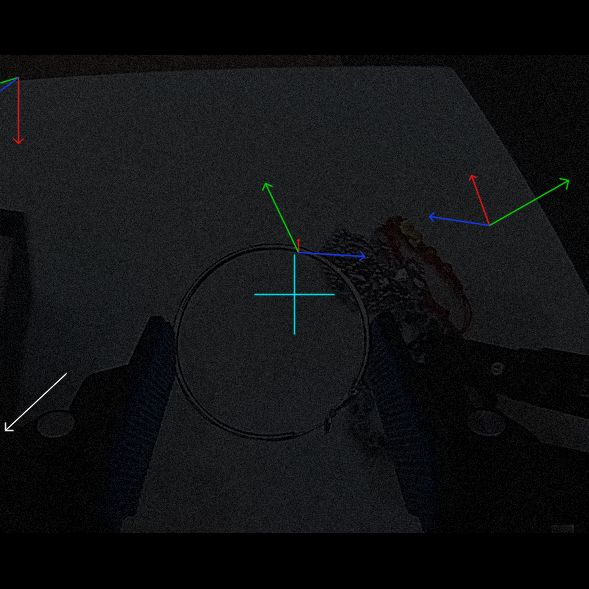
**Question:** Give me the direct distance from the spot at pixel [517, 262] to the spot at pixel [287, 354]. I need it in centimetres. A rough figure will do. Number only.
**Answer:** 16

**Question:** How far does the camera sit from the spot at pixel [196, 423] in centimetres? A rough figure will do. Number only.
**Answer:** 19

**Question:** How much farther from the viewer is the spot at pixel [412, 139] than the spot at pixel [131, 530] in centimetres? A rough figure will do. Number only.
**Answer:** 13

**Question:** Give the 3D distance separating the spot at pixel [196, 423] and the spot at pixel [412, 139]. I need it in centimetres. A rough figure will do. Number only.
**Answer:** 21

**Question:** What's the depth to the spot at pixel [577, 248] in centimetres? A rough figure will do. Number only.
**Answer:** 66

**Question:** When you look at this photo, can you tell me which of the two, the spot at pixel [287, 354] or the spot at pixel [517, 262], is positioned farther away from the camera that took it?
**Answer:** spot at pixel [517, 262]

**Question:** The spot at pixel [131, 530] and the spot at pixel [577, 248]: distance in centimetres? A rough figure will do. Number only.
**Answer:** 69

